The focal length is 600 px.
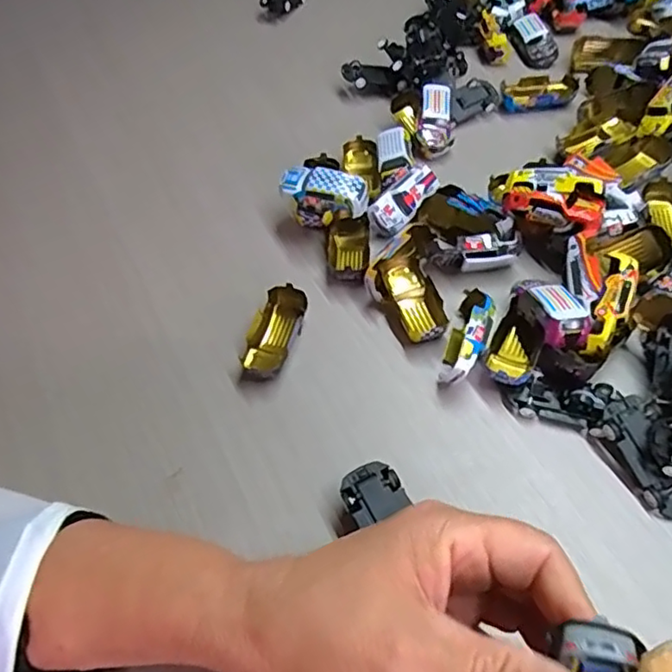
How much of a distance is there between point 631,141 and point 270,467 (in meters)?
0.367

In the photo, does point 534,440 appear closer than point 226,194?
Yes

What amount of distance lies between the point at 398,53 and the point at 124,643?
0.508m

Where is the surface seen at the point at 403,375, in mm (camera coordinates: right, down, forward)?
(42, 25, 374)

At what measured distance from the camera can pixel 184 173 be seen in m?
1.478

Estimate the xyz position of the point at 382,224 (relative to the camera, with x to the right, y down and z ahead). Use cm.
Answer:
(3.4, -8.0, 43.4)

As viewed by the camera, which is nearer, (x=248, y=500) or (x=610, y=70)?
(x=248, y=500)

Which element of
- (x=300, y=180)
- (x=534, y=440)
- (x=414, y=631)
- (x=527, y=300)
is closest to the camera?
(x=414, y=631)

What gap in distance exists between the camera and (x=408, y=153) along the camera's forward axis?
470 millimetres

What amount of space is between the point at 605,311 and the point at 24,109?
1286mm

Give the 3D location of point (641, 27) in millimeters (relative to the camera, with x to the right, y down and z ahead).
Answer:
(274, -277, 539)

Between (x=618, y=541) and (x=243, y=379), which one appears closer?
(x=618, y=541)

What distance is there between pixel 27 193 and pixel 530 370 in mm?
1396

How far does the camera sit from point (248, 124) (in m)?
1.454

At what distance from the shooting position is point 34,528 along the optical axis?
25.5 centimetres

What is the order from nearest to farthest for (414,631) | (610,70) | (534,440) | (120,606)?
1. (414,631)
2. (120,606)
3. (534,440)
4. (610,70)

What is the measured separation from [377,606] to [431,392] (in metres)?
0.180

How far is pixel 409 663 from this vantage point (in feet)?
0.617

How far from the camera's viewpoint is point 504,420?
1.157ft

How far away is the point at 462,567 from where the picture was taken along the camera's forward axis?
0.702ft

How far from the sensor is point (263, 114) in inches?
56.67

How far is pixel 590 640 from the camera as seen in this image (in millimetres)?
188

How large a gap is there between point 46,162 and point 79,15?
1.404 ft
